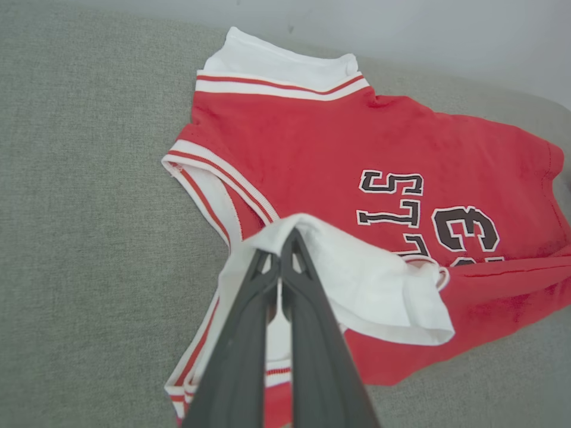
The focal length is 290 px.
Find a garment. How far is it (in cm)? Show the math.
Location: (426, 180)
Opposite edges: (229, 32), (522, 326)
Size in pixels = √((522 − 229)² + (326 − 32)²) = 415 px
Actual size ≈ 37.1 cm
Depth = focal length × actual size / size in pixels = 290 × 37.1 / 415 = 25.9 cm
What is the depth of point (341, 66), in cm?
27.0
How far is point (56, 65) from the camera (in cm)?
19.6
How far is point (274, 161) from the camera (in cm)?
20.8
